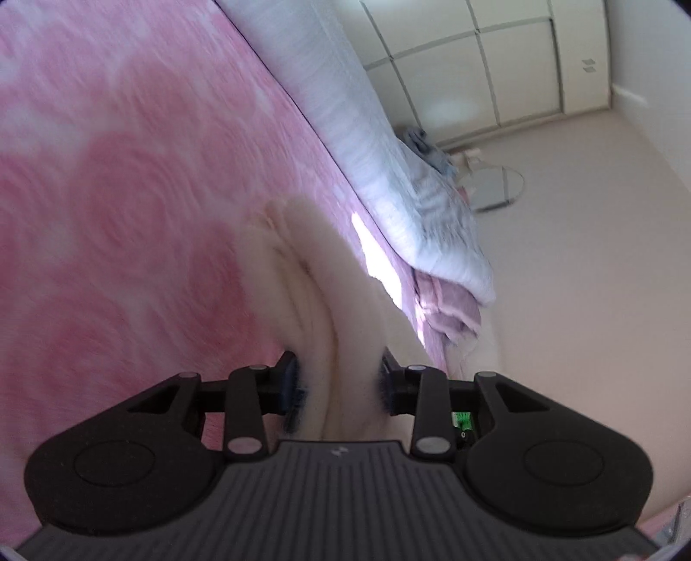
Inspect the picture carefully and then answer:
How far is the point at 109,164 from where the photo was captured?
0.165m

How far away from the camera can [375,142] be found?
0.656 meters

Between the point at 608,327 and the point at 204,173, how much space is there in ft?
5.786

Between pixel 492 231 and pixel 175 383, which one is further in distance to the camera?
pixel 492 231

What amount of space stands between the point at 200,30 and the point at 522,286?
1699mm

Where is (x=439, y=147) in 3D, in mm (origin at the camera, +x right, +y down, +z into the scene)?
(613, -854, 1929)

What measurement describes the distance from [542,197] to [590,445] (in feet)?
6.704

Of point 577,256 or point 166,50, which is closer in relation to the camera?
point 166,50

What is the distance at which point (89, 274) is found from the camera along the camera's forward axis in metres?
0.140

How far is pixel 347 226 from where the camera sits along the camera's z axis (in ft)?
1.998

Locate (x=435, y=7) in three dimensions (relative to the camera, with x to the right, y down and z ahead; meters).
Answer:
(0.459, -1.374, 1.159)

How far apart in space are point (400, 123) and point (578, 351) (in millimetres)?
1608

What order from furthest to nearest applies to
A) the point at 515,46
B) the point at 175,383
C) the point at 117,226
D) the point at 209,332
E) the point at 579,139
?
the point at 579,139 > the point at 515,46 > the point at 209,332 > the point at 117,226 > the point at 175,383

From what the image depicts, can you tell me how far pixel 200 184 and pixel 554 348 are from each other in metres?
1.629

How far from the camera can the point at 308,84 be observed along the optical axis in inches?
20.27

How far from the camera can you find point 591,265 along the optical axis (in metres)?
1.370

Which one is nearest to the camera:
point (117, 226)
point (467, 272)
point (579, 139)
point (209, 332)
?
point (117, 226)

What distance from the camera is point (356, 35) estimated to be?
1.285 metres

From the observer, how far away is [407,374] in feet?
0.340

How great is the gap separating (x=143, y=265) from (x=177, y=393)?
138mm

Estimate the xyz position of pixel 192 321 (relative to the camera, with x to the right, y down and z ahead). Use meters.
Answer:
(-0.109, 0.031, 0.212)

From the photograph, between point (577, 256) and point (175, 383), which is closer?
point (175, 383)

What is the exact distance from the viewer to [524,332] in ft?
4.667
